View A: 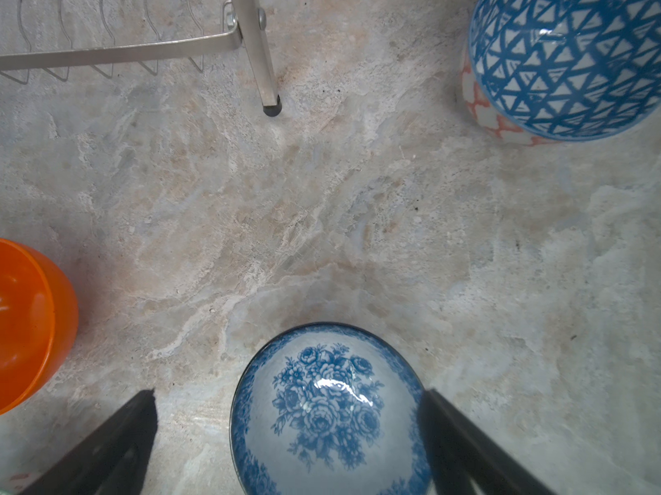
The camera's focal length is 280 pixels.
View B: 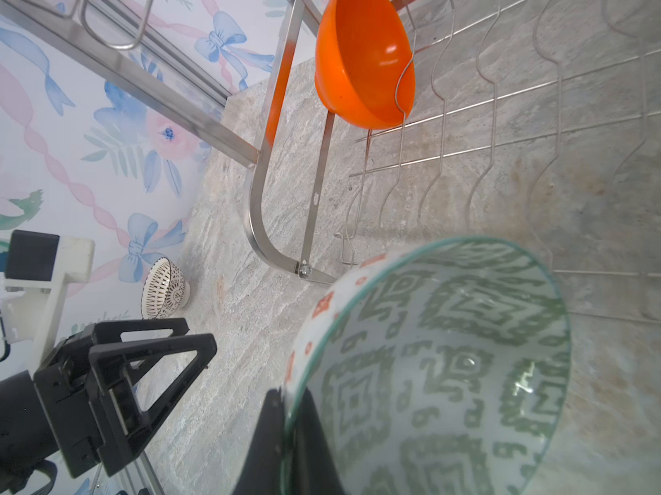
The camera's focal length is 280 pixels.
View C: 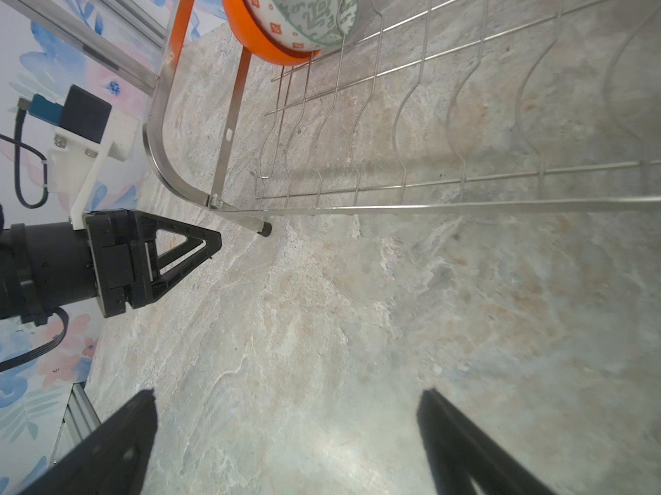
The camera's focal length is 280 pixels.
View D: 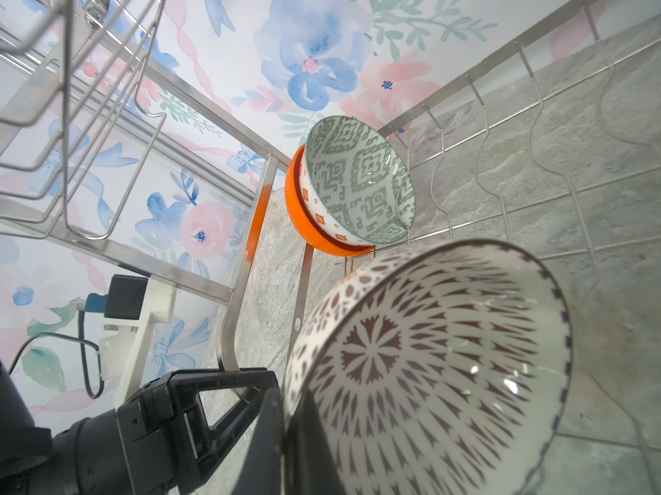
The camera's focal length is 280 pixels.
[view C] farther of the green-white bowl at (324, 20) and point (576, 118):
The green-white bowl at (324, 20).
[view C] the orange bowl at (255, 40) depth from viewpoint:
222mm.
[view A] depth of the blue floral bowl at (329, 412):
206mm.
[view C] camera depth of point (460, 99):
239mm.
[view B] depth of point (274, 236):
407mm.
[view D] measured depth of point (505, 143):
289mm.
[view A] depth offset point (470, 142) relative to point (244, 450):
79mm.
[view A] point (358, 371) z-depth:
205mm.
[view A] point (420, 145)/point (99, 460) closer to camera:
Point (99, 460).
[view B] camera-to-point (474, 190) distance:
266mm.
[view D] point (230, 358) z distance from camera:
211mm.
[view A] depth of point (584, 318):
234mm.
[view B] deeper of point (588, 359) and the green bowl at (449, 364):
Point (588, 359).
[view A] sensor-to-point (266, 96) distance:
208mm.
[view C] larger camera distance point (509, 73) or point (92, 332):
Point (92, 332).
